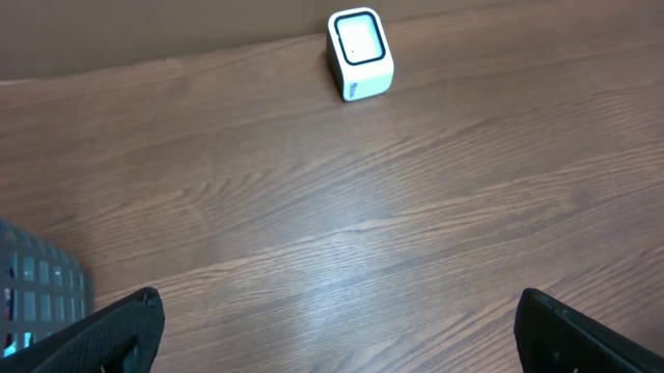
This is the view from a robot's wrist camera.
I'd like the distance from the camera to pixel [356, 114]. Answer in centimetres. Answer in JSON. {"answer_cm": 57.8}
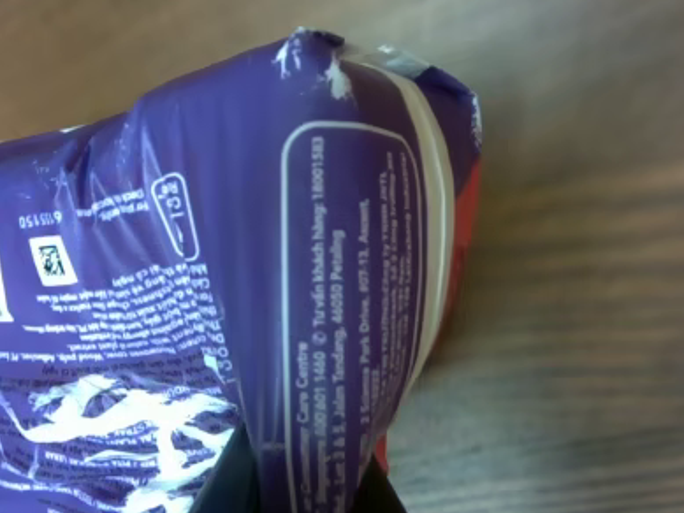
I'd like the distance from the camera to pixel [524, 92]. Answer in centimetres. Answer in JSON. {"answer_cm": 14.7}
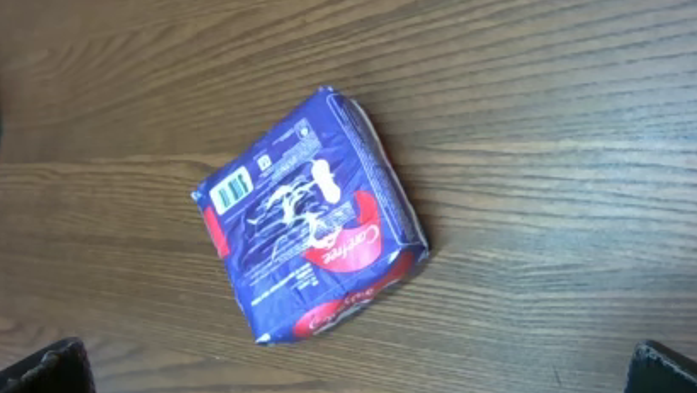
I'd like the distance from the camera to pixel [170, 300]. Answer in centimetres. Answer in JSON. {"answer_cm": 47.1}
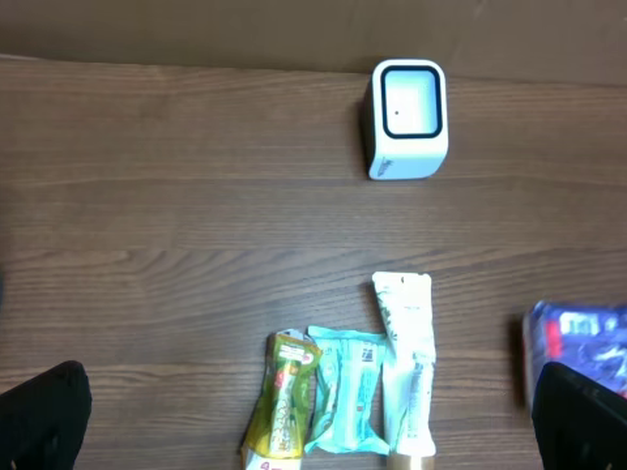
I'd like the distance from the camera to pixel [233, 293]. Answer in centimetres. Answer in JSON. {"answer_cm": 47.2}
